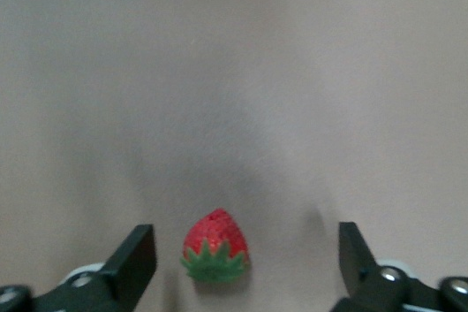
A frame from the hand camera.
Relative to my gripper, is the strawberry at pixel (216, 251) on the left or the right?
left
